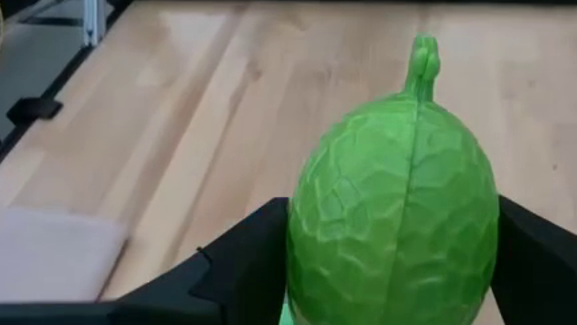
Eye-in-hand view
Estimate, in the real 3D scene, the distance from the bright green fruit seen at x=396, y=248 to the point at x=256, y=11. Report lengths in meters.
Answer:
0.558 m
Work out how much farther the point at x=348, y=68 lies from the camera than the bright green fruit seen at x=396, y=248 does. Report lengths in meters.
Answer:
0.410 m
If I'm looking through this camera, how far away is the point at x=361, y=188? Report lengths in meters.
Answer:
0.078 m
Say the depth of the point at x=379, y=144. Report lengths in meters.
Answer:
0.080 m
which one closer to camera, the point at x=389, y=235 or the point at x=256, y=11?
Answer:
the point at x=389, y=235
